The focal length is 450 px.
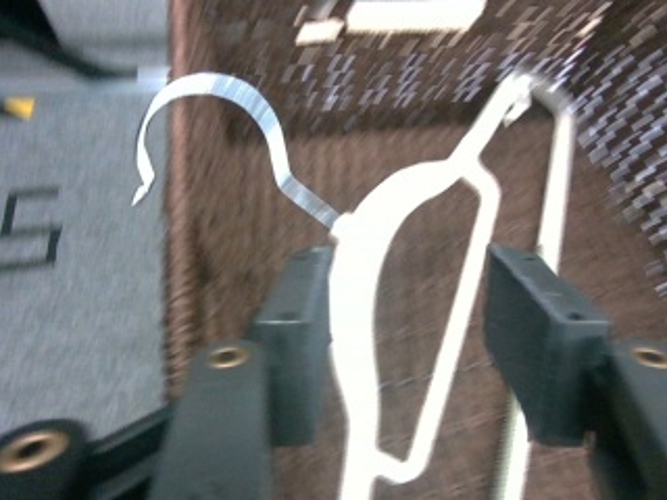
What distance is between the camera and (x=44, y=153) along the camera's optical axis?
1214mm

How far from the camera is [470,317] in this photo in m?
0.25

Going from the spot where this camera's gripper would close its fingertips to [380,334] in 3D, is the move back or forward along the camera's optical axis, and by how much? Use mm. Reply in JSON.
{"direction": "forward", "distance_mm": 132}

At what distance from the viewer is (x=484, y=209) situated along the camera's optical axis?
284 mm

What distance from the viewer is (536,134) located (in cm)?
31.8

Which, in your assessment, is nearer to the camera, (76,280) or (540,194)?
(540,194)

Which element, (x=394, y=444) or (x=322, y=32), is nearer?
(x=394, y=444)

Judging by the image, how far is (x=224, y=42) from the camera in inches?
9.96

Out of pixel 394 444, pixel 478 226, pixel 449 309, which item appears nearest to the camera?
pixel 394 444

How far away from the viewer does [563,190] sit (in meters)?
0.29

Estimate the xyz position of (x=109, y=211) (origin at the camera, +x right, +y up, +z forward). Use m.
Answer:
(-0.534, 0.092, 1.133)

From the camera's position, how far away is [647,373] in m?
0.06

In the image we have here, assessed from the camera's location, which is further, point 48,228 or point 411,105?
point 48,228

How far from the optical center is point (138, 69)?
4.386ft

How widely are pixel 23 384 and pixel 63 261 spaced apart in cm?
27.4

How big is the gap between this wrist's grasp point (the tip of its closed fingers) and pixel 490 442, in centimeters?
14.9

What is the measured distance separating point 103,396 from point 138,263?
0.29m

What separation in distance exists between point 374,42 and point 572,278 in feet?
0.61

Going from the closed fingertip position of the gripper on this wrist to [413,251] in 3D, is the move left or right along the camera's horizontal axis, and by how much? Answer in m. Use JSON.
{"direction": "right", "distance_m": 0.029}

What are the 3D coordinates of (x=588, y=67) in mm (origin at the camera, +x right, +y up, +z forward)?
(176, 126, 296)

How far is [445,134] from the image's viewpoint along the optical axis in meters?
0.31

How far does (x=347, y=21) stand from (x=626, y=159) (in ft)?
0.64

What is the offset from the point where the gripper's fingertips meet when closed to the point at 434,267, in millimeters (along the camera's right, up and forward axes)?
(40, -3, 152)

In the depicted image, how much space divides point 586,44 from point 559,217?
122 millimetres

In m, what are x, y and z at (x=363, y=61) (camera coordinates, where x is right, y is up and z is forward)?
(0.019, 0.116, 0.278)

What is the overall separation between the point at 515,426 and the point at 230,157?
0.23m

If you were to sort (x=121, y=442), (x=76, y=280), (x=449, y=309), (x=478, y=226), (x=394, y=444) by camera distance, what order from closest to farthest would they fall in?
(x=121, y=442) → (x=394, y=444) → (x=449, y=309) → (x=478, y=226) → (x=76, y=280)
